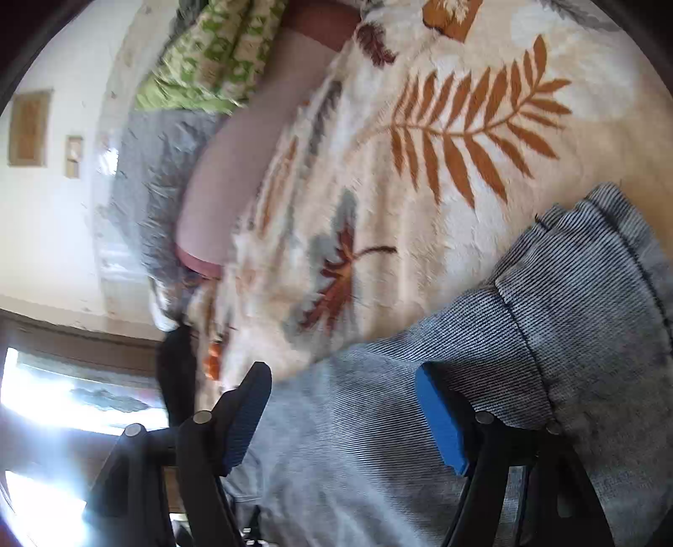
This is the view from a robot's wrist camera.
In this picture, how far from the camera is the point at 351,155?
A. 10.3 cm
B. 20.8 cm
B. 20.8 cm
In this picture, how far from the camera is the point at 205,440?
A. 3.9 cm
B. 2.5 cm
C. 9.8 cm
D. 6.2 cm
D. 6.2 cm
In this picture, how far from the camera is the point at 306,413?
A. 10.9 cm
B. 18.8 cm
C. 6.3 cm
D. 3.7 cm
B. 18.8 cm
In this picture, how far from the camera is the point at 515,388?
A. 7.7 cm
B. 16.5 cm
A. 7.7 cm
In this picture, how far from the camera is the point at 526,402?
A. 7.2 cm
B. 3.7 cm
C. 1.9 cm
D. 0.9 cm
A. 7.2 cm
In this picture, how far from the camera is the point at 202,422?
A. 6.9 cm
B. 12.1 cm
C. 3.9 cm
A. 6.9 cm
